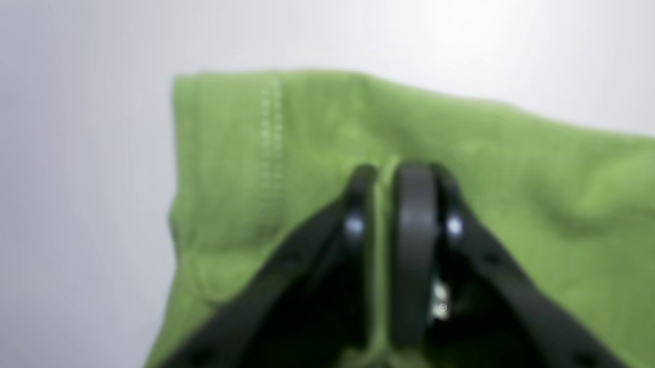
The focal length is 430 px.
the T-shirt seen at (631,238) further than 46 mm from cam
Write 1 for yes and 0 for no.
1
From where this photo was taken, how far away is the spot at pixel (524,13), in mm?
about 120 mm
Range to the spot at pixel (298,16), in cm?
about 13.1 cm
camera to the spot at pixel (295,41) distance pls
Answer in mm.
about 132 mm
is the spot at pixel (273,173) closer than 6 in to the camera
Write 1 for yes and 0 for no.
1
